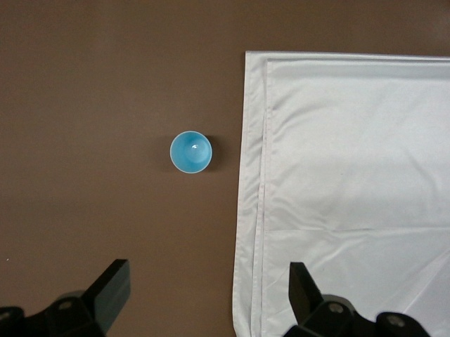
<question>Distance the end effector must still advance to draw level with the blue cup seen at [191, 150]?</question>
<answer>Still 16.5 in.</answer>
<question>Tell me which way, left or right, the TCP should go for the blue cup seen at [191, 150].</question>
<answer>For the blue cup seen at [191, 150], it's left.</answer>
